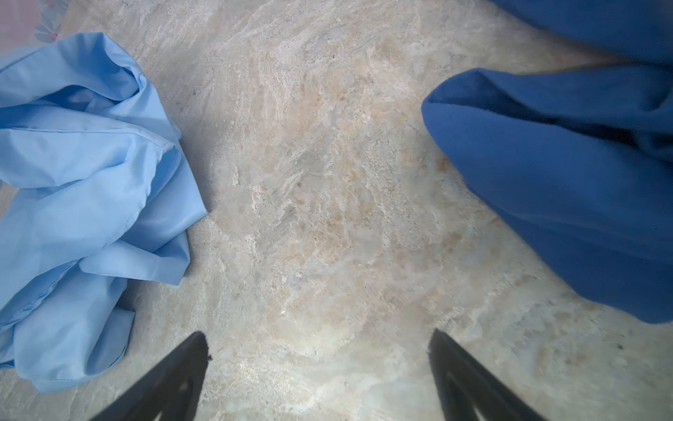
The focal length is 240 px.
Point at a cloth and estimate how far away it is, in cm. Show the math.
Pixel: (106, 204)
Edge pixels: (103, 34), (103, 372)
Size in the image = 372 − 34 = 338 px
Real size ≈ 31.1 cm
Distance = focal length × real size ÷ size in the image = 240 × 31.1 ÷ 338 = 22.1 cm
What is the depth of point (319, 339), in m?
0.208
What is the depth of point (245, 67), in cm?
29.5
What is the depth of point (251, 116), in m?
0.278
